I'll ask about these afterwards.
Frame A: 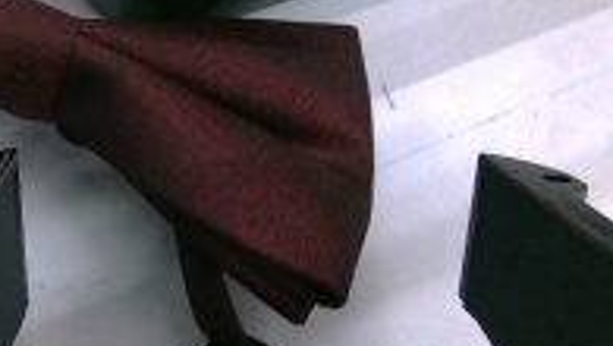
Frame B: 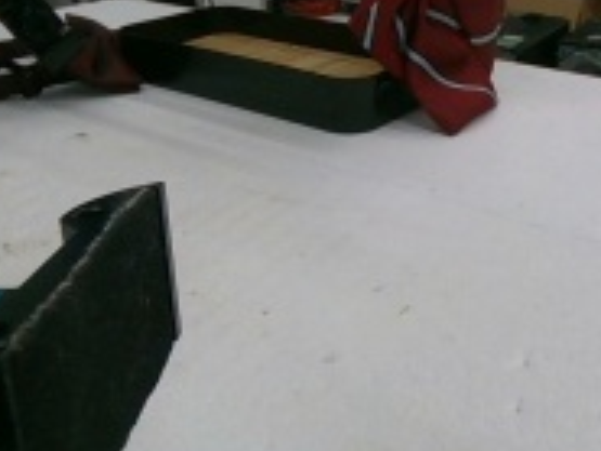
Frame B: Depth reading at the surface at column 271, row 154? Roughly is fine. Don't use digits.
Thirty-four centimetres
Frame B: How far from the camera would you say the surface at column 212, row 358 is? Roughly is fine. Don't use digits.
Twenty-one centimetres
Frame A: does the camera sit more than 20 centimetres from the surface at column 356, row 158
No
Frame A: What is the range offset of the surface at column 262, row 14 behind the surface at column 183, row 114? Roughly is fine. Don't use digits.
Three centimetres
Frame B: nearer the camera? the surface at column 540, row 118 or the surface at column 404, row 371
The surface at column 404, row 371
